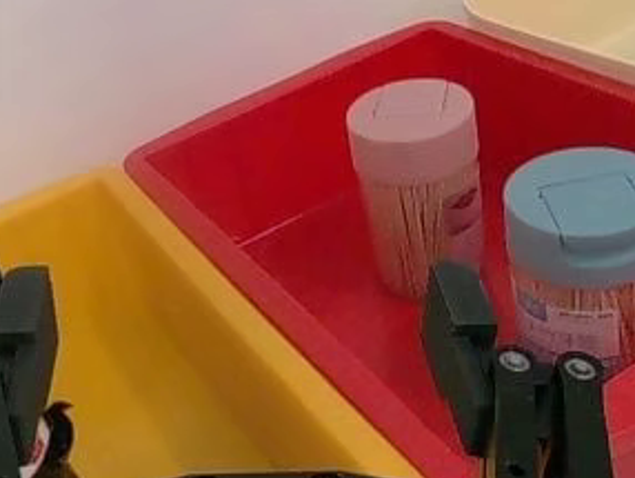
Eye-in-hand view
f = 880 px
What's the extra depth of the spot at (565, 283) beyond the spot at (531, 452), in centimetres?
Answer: 13.2 centimetres
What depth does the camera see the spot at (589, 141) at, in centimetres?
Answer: 37.2 centimetres
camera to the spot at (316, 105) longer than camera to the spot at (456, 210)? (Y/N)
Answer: Y
